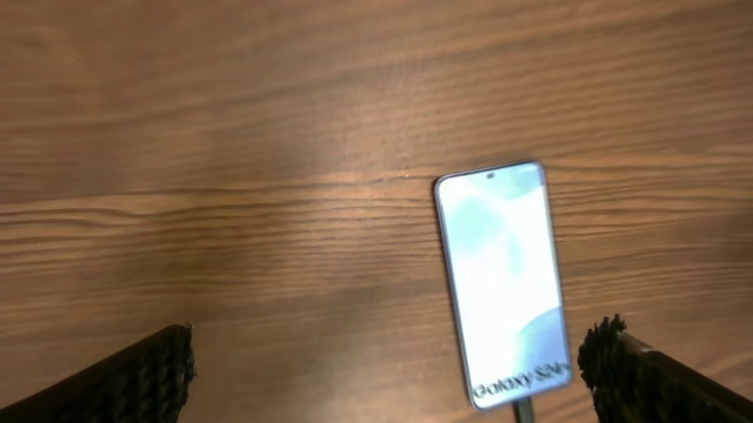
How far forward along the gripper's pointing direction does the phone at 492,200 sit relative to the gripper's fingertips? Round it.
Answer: 15 centimeters
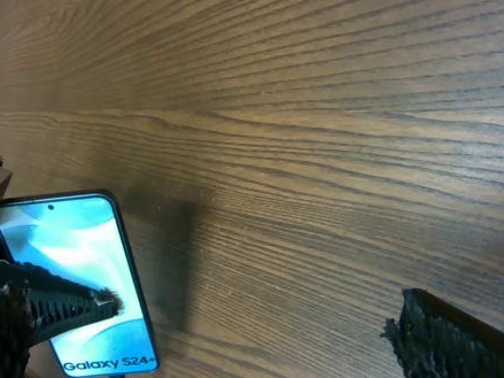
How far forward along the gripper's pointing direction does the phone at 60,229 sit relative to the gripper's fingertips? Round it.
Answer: 12 centimeters
